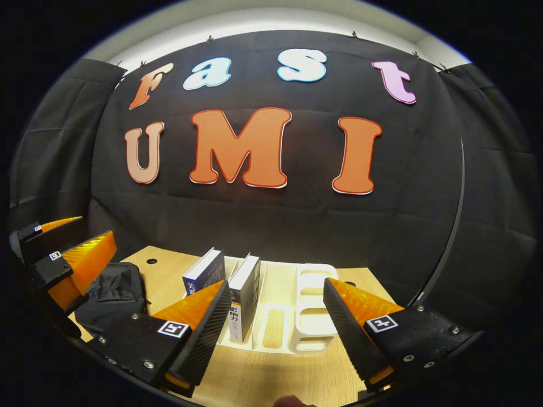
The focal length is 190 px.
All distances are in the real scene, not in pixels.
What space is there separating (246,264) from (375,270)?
0.589 meters

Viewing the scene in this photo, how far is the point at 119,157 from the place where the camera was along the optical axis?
2.087 ft

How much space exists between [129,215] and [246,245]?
64.8 cm

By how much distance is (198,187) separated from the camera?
61.2 cm

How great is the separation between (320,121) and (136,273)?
2.689 ft

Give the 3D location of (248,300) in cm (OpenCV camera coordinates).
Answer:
(-4.5, 20.9, 29.9)

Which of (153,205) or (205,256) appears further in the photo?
(153,205)

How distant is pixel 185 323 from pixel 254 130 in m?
0.556

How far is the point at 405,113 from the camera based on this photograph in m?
0.439

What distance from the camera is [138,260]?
2.068 feet

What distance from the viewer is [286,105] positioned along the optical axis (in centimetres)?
49.2

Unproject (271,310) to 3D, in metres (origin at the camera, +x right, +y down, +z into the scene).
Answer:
(0.001, 0.333, 0.418)

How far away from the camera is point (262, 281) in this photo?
1.402 ft

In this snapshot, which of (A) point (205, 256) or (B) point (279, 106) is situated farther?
(B) point (279, 106)

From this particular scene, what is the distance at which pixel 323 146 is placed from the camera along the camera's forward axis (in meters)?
0.512

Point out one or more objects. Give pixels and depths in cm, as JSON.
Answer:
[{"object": "blue-covered book", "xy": [205, 272], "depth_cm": 30.1}]

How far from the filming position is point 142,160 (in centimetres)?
62.6

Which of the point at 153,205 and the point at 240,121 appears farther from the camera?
the point at 153,205
